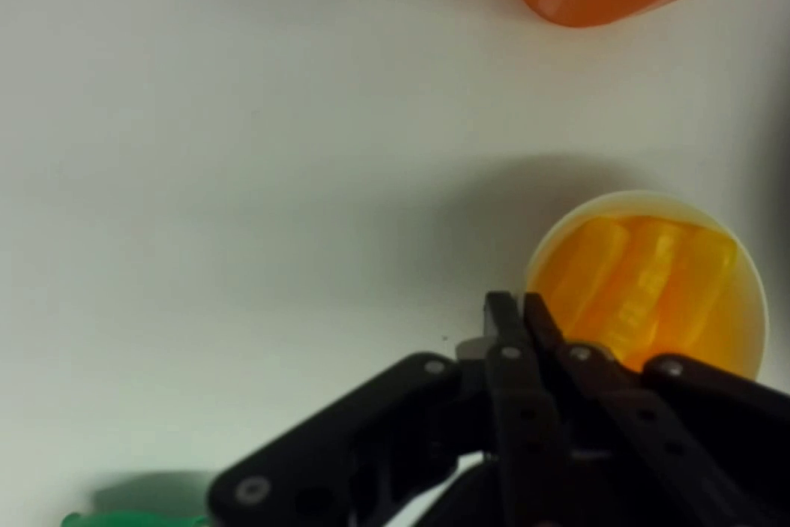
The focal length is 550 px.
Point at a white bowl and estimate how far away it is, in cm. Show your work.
Location: (639, 202)
Edge pixels: (527, 272), (763, 290)
Span in pixels = sqrt((763 - 527)^2 + (290 - 272)^2) = 237 px
Physical span ≈ 7.2 cm
Distance = focal length * physical span / span in pixels = 550 * 7.2 / 237 = 16.7 cm
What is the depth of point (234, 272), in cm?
20.5
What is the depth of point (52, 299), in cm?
21.0
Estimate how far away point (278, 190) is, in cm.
20.1
